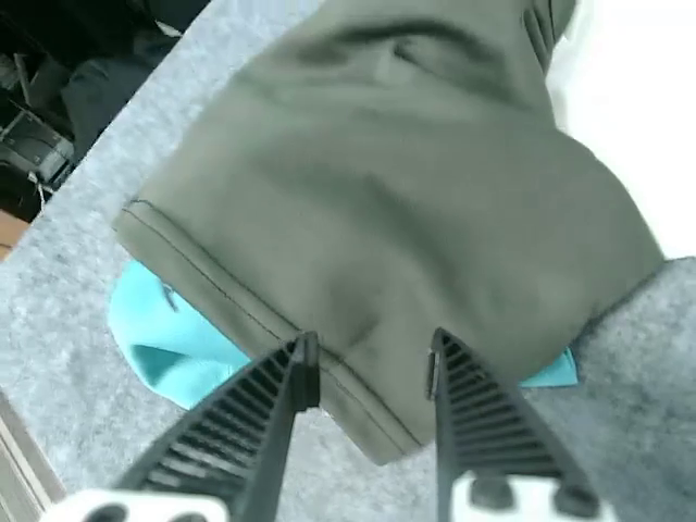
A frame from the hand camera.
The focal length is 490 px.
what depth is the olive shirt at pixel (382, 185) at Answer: 20.8 cm
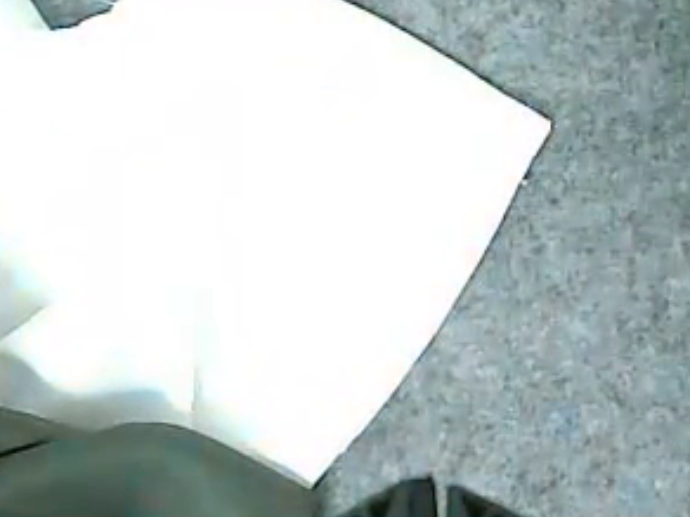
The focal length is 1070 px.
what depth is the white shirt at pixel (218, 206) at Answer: 25.3 cm
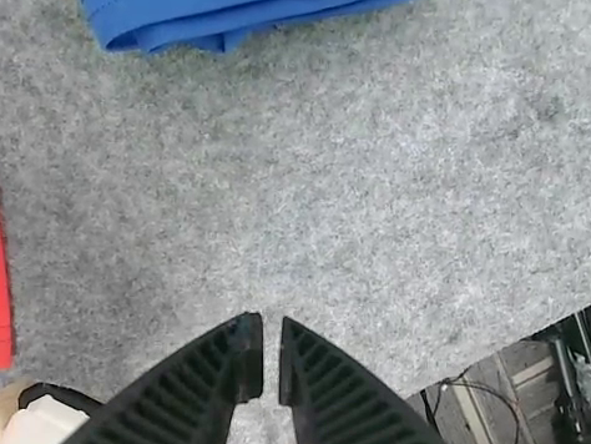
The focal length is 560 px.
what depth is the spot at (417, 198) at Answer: 25.8 cm
